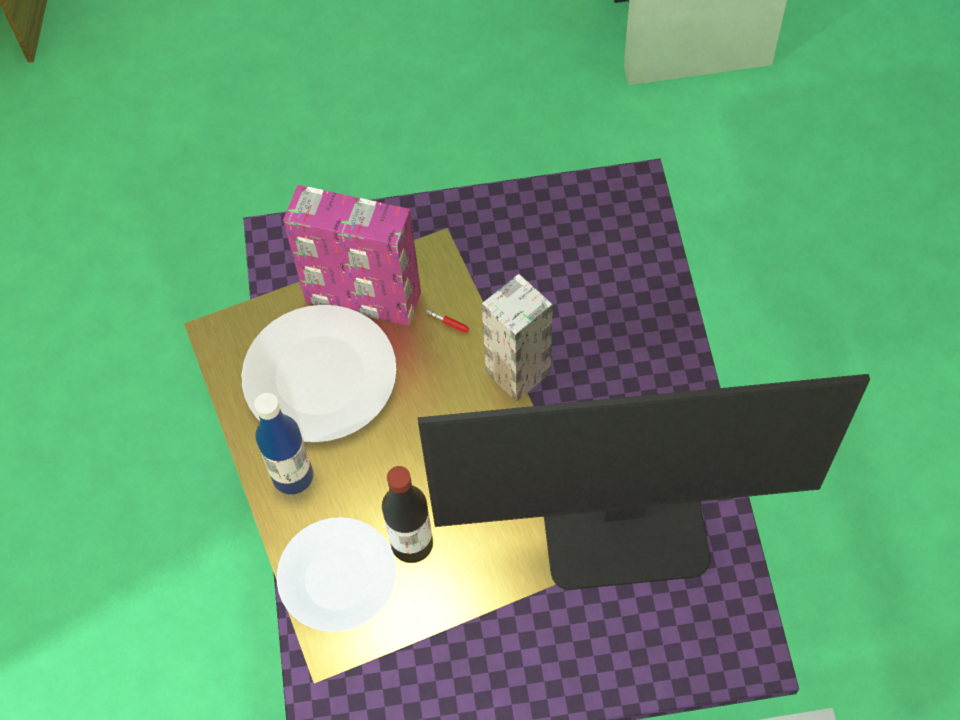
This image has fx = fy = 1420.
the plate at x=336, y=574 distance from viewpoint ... 1.95 m
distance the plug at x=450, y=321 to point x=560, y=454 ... 0.46 m
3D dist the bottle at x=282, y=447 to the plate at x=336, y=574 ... 0.20 m
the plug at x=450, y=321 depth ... 2.13 m
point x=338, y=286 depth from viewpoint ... 2.09 m
